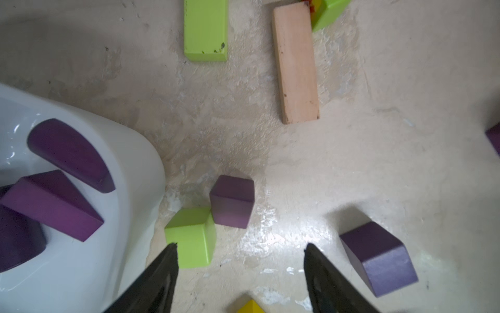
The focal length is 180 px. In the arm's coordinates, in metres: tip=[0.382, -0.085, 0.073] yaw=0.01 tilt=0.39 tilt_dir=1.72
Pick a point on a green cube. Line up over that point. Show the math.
Green cube: pixel (191, 235)
Spot straight below the gripper: (244, 221)
Offset right in the picture: about -0.037 m
Offset up in the picture: about -0.007 m
Picture right, in the arm's axes = (cos(yaw), sin(yaw)) = (cos(0.01), sin(0.01)) = (1.000, 0.010)
Picture up, in the arm's axes = (-sin(yaw), cos(yaw)) = (-0.010, 1.000)
Move = offset right * picture right + offset up * picture up = -0.037 * (1.000, 0.010) + (-0.007) * (-0.010, 1.000) = (-0.037, -0.007) m
Target = tip + move = (0.382, -0.085) + (-0.037, -0.007) = (0.345, -0.092) m
Distance to move = sqrt((-0.037)^2 + (-0.007)^2) = 0.038 m
Lined up to begin with (within 0.02 m)? 0.038 >= 0.02, so no
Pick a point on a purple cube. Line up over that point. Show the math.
Purple cube: pixel (232, 201)
Spot straight below the gripper: (244, 221)
Offset right in the picture: about -0.007 m
Offset up in the picture: about 0.020 m
Picture right, in the arm's axes = (cos(yaw), sin(yaw)) = (cos(0.01), sin(0.01)) = (1.000, 0.010)
Picture up, in the arm's axes = (-sin(yaw), cos(yaw)) = (-0.010, 1.000)
Move = offset right * picture right + offset up * picture up = -0.007 * (1.000, 0.010) + 0.020 * (-0.010, 1.000) = (-0.007, 0.020) m
Target = tip + move = (0.382, -0.085) + (-0.007, 0.020) = (0.375, -0.065) m
Distance to move = sqrt((-0.007)^2 + 0.020^2) = 0.021 m
Lined up to begin with (within 0.02 m)? 0.021 >= 0.02, so no
